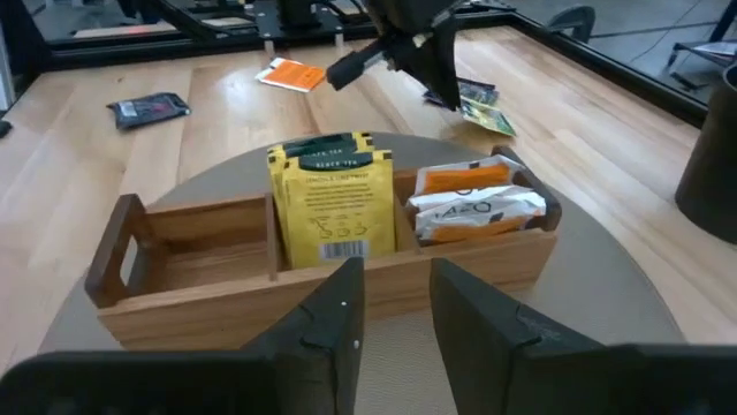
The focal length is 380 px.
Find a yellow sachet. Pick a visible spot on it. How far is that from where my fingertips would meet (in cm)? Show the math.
Where the fingertips would meet: at (401, 273), depth ≈ 10.9 cm
Yellow sachet: at (339, 186), depth ≈ 22.2 cm
Ahead = object depth - fingertip depth = 22.2 - 10.9 = 11.3 cm
Right of the fingertips ≈ -2.6 cm
Down from the fingertips ≈ -3.2 cm
Straight-line distance = √(ahead² + right² + down²) = √(11.3² + (-2.6)² + (-3.2)²) = 12.0 cm
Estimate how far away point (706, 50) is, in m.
2.406
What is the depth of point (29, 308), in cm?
23.5
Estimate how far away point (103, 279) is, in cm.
17.3
